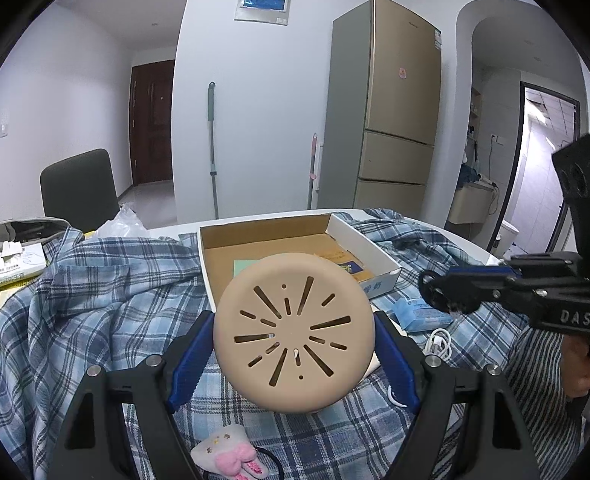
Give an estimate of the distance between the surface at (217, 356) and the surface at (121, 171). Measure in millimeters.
3845 mm
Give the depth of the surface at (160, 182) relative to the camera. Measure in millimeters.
3411 mm
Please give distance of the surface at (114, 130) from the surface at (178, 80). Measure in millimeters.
2386 mm
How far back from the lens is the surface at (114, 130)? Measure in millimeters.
2255 mm
